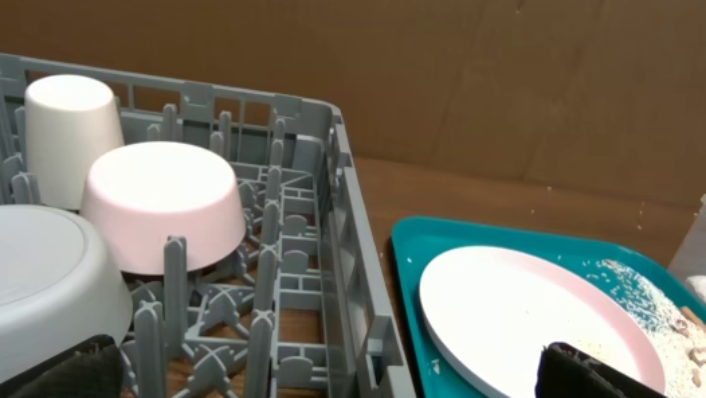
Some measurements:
If I'm looking through this camera, how far away is the bowl at (161, 195), in inches? A rough figure will do.
approx. 11 inches
Fingertips: closer than 7 inches to the white cup at (71, 112)?
nope
The bowl at (161, 195) on the left side of the tool?
yep
